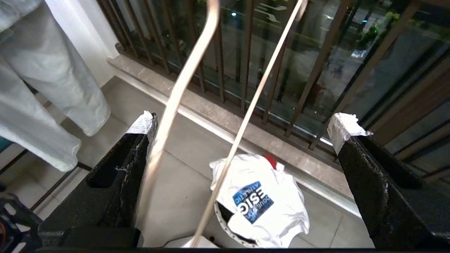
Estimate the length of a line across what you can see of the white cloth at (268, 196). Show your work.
Physical size: about 30.6 cm
Endpoints: (247, 238), (282, 172)
Size in pixels = sqrt((282 - 247)^2 + (238 - 172)^2) = 75 px
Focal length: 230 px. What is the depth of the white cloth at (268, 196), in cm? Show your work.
Distance from the camera = focal length * physical size / size in pixels = 230 * 30.6 / 75 = 93.8 cm
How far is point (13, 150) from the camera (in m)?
1.423
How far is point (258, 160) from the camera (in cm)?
101.3
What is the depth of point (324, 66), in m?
0.723
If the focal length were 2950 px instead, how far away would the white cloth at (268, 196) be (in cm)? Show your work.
Distance from the camera = focal length * physical size / size in pixels = 2950 * 30.6 / 75 = 1203.6 cm
